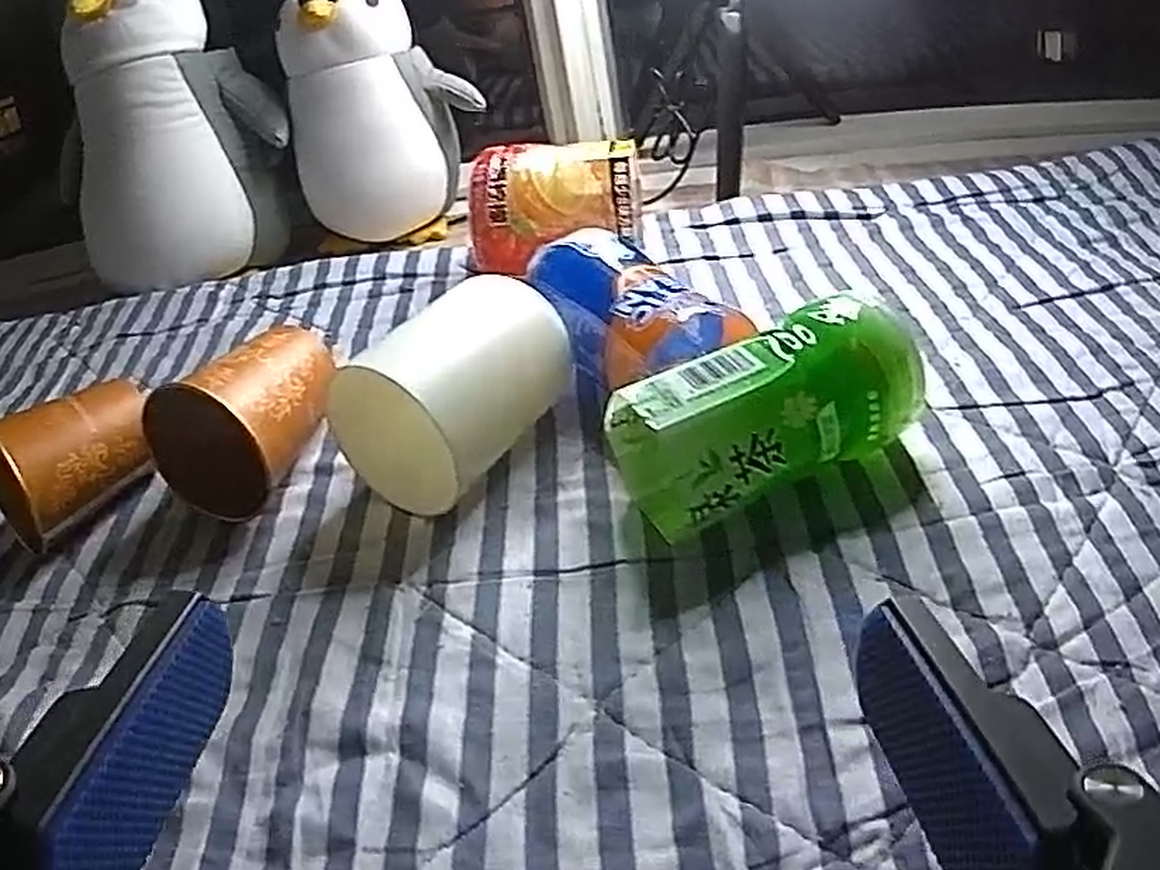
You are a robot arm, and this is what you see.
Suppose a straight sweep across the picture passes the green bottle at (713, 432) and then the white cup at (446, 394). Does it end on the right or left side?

left

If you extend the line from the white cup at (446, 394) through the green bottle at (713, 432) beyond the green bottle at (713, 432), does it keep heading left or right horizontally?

right

